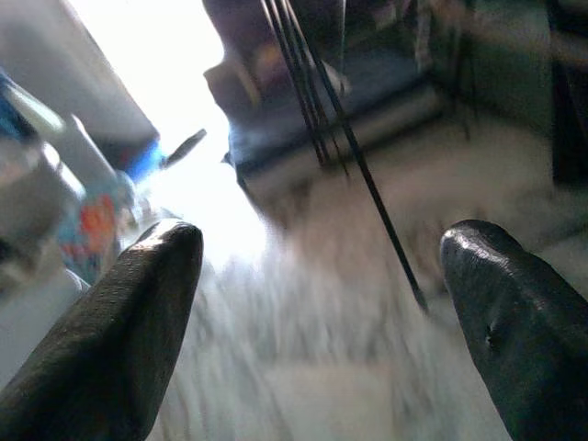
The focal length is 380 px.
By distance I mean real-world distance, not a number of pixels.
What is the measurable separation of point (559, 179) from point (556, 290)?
76.8cm

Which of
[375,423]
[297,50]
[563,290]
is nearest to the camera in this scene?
[563,290]

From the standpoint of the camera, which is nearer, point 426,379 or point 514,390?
point 514,390

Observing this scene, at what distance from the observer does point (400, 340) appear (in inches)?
34.76

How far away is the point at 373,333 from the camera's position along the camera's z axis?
0.921 metres

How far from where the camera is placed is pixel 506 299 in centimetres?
7.2

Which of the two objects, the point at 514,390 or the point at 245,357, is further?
the point at 245,357

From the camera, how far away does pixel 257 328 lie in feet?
3.504

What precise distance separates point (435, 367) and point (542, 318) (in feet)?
2.796

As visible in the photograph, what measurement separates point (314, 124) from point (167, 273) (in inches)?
51.24

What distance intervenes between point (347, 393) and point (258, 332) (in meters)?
0.318

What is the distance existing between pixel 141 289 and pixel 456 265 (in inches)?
2.84

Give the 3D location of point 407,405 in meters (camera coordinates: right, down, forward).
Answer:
(0.232, 0.393, 0.780)

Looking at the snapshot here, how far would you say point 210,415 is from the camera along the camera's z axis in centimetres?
91.9

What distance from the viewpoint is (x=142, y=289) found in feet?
0.221

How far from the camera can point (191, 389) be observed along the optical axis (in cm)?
99.6

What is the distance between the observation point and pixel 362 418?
31.29 inches

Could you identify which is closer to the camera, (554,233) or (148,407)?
(148,407)

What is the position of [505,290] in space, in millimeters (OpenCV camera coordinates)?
(41, 14, 73)

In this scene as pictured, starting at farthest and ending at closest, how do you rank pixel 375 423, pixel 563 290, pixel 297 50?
pixel 297 50 > pixel 375 423 > pixel 563 290

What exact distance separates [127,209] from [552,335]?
1.410m

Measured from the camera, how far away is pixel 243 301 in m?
1.169

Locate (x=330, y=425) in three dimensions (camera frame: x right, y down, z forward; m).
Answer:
(0.073, 0.451, 0.807)
